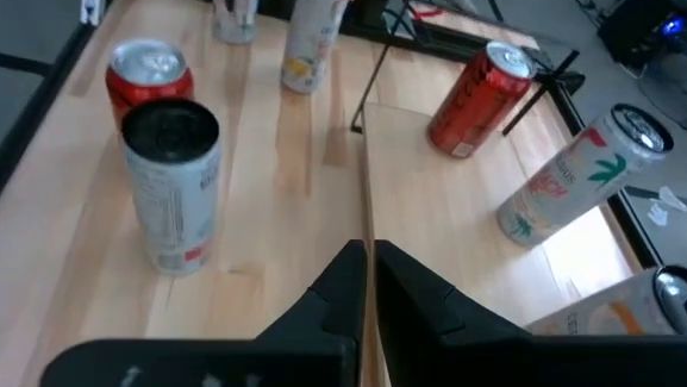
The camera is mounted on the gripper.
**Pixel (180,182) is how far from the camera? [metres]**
0.227 m.

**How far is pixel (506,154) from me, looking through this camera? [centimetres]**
49.5 cm.

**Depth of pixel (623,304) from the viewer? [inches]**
8.6 in.

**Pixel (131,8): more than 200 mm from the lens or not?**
Yes.

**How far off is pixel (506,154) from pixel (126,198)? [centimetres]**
43.6 cm.

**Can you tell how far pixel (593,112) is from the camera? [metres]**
2.463 m.

